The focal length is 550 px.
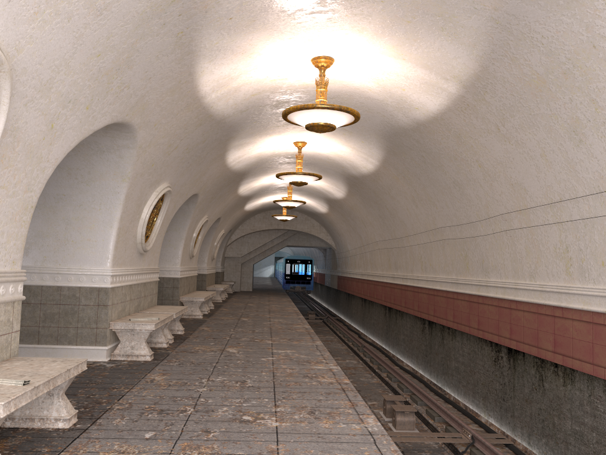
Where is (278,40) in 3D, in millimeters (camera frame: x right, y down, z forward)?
(-281, -2161, 6364)

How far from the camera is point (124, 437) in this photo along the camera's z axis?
419 cm

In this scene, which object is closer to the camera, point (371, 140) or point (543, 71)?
point (543, 71)

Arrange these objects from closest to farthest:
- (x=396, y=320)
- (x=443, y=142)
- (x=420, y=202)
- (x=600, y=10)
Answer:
(x=600, y=10) → (x=443, y=142) → (x=420, y=202) → (x=396, y=320)

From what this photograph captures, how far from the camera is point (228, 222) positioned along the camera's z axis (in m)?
21.2

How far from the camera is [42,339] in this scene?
7293mm

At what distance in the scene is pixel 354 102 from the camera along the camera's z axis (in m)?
8.72

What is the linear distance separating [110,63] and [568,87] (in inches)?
164

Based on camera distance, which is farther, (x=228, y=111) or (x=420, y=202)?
(x=420, y=202)

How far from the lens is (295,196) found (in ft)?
69.2

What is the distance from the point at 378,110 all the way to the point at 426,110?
1092 mm

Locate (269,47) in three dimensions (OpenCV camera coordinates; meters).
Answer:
(-0.39, -2.12, 6.52)

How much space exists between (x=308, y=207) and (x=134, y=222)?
1526 cm

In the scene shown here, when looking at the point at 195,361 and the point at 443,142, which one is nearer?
the point at 195,361

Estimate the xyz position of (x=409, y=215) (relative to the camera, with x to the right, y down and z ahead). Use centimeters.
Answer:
(238, -26, 1236)

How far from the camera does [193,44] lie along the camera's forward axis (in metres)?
5.61

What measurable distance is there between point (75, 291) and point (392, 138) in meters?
5.67

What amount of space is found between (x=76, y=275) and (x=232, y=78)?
11.0 ft

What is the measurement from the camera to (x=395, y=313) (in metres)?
15.2

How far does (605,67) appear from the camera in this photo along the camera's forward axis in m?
4.65

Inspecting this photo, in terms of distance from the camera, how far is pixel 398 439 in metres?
7.45

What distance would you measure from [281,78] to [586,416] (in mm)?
5629

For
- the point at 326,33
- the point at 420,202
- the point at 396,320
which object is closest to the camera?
the point at 326,33
